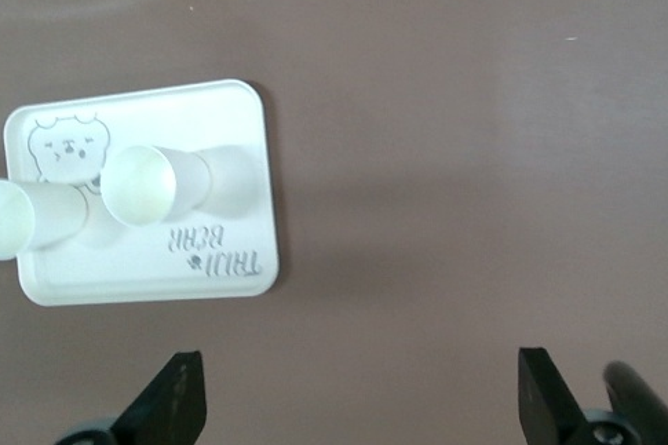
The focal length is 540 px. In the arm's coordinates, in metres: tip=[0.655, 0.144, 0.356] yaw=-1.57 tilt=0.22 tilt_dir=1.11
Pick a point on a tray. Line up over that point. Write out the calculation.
Tray: pixel (244, 123)
Spot straight below the gripper: (454, 218)
Offset right in the image ~ -0.213 m
Offset up in the image ~ 0.096 m
Image right, in the arm's axes = (cos(yaw), sin(yaw)) = (cos(-1.57), sin(-1.57)) = (0.001, -1.000)
Image up, in the arm's axes = (-sin(yaw), cos(yaw)) = (1.000, 0.001)
Move = offset right * image right + offset up * image up = -0.213 * (0.001, -1.000) + 0.096 * (1.000, 0.001) = (0.096, 0.213) m
New position = tip + move = (0.655, 0.144) + (0.096, 0.213) = (0.751, 0.357) m
Distance to move = sqrt(0.096**2 + 0.213**2) = 0.234 m
Already lined up (within 0.02 m)? 0.234 >= 0.02, so no
